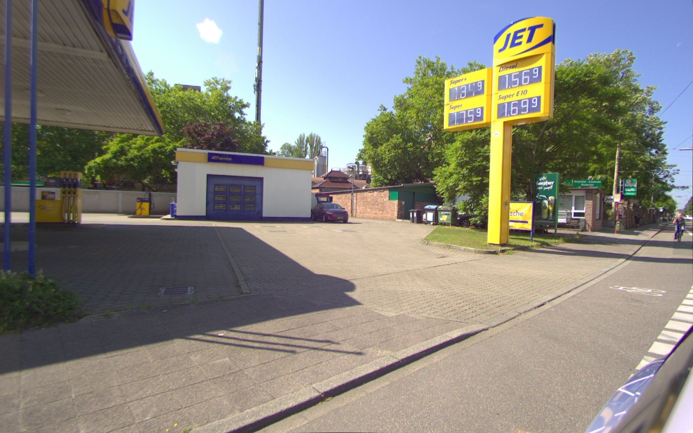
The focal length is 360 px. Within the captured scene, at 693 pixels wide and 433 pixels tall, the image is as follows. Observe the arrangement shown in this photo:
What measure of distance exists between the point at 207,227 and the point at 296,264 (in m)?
10.9

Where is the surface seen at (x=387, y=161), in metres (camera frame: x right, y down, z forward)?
(5.03, -5.33, 39.14)

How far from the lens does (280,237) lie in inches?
570

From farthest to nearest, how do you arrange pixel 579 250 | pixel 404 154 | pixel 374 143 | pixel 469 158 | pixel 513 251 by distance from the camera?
pixel 374 143 → pixel 404 154 → pixel 469 158 → pixel 579 250 → pixel 513 251

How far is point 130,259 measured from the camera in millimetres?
8033

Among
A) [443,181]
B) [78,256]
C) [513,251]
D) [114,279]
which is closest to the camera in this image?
[114,279]

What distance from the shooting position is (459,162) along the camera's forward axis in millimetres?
19705

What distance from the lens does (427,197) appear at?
36.9 meters

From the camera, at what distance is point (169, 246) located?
1041 centimetres

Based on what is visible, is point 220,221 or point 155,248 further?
point 220,221

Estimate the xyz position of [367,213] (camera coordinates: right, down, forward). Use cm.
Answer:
(277, 8, 3864)

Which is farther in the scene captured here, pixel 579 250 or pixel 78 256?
pixel 579 250

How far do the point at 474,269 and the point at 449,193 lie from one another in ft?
53.0

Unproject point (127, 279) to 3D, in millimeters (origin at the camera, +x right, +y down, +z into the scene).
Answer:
(-3753, 1128, 6260)

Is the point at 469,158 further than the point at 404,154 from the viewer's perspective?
No

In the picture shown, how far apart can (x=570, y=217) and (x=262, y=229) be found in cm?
2461

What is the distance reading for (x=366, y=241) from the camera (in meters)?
14.4

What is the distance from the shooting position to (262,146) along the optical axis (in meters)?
47.2

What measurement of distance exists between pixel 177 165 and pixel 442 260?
62.6ft

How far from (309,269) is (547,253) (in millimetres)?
9107

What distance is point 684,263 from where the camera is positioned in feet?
37.4

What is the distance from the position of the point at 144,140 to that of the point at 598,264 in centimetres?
3647

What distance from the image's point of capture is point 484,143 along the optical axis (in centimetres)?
2174
